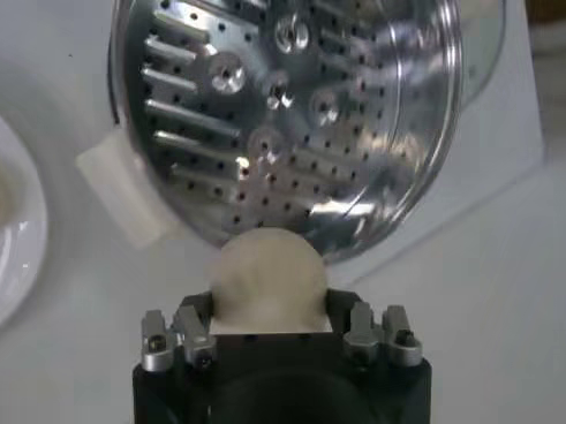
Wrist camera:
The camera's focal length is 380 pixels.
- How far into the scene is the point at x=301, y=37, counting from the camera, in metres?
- 0.360 metres.
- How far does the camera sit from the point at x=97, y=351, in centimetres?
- 46.2 centimetres.
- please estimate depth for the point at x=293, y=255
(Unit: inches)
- 9.1 inches.
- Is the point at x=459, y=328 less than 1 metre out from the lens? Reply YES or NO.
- YES.
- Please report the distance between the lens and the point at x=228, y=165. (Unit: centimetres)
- 35.2 centimetres.
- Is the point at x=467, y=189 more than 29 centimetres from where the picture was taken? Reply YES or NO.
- YES.
